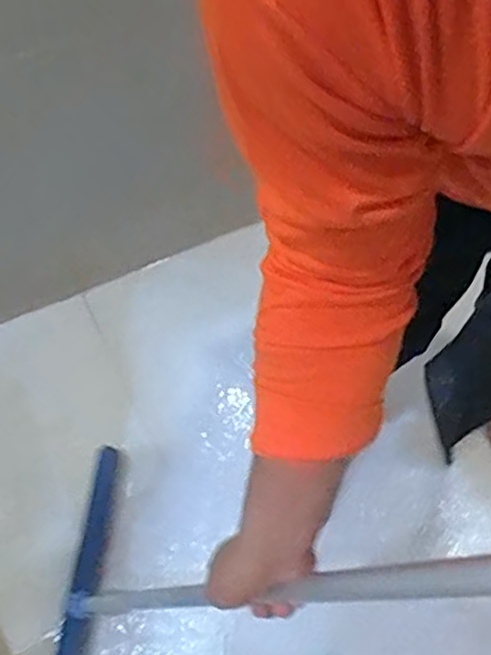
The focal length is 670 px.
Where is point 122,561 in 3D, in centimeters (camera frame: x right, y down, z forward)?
(-22.0, 41.6, 117.1)

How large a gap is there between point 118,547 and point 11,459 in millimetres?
291

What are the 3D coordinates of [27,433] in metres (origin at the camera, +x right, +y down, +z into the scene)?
(-0.430, 0.210, 1.322)

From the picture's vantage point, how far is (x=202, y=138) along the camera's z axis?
133.0cm

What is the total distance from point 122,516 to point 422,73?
1.101 meters

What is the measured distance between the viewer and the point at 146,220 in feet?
4.459

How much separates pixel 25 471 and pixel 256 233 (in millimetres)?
691

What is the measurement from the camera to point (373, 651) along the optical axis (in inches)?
45.63

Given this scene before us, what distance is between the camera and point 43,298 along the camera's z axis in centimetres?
143.0

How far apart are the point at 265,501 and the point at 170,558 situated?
0.749 metres

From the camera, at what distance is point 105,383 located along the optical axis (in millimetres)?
1433

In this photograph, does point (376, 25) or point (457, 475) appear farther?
point (457, 475)

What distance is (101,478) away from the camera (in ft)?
4.051

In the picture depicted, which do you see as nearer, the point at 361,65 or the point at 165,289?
the point at 361,65

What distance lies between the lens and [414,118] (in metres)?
0.277

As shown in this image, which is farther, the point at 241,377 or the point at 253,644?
the point at 241,377

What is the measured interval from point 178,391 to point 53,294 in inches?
13.50

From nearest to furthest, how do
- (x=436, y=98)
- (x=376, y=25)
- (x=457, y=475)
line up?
(x=376, y=25)
(x=436, y=98)
(x=457, y=475)

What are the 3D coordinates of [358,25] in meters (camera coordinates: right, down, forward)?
(0.039, -0.105, 0.237)

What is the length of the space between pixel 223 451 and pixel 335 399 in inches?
33.64

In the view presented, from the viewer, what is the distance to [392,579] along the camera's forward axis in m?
0.419

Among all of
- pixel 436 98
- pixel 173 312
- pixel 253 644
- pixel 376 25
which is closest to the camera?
pixel 376 25

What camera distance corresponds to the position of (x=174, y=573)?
116.2 cm
